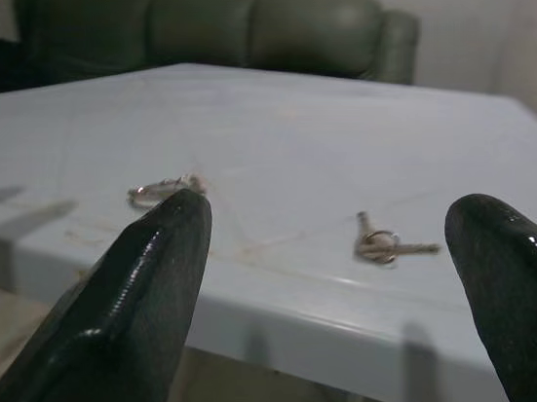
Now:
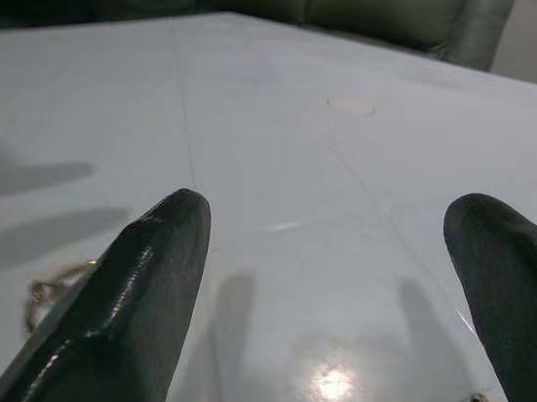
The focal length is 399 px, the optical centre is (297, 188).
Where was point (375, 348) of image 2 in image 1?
[325, 214]
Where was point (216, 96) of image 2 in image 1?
[197, 117]
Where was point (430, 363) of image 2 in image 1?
[355, 216]
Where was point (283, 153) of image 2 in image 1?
[254, 142]
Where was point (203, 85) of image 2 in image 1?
[185, 111]
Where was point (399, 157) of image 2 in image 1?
[333, 138]
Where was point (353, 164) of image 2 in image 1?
[302, 144]
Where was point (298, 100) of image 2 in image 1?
[257, 114]
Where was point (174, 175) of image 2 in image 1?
[187, 157]
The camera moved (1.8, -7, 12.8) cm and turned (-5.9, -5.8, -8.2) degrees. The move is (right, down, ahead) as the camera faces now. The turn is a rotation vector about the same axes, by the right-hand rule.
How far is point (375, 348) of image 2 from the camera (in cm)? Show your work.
Match in image 1: (325, 214)
Lens distortion: small
With the camera's turn undone = (325, 214) rotated by (5.9, 5.8, 8.2) degrees = (365, 180)
Shift in y = 180 - 348 = -168 px
Pixels from centre = 180 - 188 = -8 px
Depth = (focal length * move down - pixels from centre * move ahead) / shift = (399 * (-7) - (-8) * 12.8) / (-168) = (-2793 - (-102.4)) / (-168) = -2690.6 / (-168) = 16.0 cm
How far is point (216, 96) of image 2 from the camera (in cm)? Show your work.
Match in image 1: (197, 117)
Lens distortion: small
With the camera's turn undone = (197, 117) rotated by (5.9, 5.8, 8.2) degrees = (251, 65)
Shift in x = 251 - 216 = 35 px
Pixels from centre = 251 - 297 = -46 px
Depth = (focal length * move right - pixels from centre * move ahead) / shift = (399 * 1.8 - (-46) * 12.8) / 35 = (718.2 - (-588.8)) / 35 = 1307 / 35 = 37.3 cm
